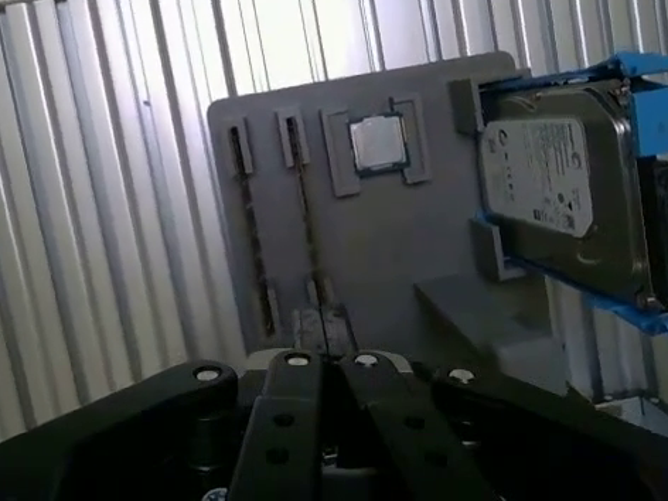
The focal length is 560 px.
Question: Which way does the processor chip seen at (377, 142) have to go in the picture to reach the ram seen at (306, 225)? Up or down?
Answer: down

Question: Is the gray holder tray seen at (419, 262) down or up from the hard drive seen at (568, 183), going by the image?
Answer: down

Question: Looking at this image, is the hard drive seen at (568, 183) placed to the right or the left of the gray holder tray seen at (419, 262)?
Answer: right

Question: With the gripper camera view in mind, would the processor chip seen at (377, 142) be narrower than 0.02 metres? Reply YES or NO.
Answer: NO

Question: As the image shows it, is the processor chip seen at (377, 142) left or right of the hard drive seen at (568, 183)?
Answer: left

